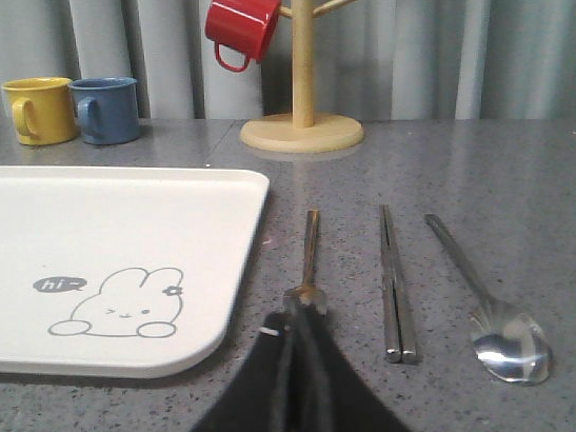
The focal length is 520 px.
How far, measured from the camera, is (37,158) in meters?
0.557

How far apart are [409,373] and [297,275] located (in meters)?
0.102

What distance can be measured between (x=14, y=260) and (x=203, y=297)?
140 mm

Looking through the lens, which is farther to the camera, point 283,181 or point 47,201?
point 283,181

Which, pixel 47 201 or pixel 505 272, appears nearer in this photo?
pixel 505 272

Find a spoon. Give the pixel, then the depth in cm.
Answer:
(497, 330), 27.2 cm

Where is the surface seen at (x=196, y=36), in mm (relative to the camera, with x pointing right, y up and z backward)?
(-124, 243, -700)

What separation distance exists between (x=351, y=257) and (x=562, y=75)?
492mm

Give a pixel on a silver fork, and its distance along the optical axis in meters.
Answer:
(310, 247), 0.356 meters

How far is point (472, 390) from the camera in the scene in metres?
0.234

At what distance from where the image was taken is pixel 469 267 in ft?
1.092

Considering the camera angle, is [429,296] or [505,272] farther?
[505,272]

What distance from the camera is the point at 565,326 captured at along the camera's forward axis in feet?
0.905

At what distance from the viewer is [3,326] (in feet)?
0.914

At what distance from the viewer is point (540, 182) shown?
472mm

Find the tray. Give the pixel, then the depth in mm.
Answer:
(110, 221), 399 mm

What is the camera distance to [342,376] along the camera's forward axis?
85 millimetres

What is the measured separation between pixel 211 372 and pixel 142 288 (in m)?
0.088

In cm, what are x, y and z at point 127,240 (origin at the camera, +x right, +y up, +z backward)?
(-11.4, -1.8, -36.9)

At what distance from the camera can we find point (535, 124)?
668 mm
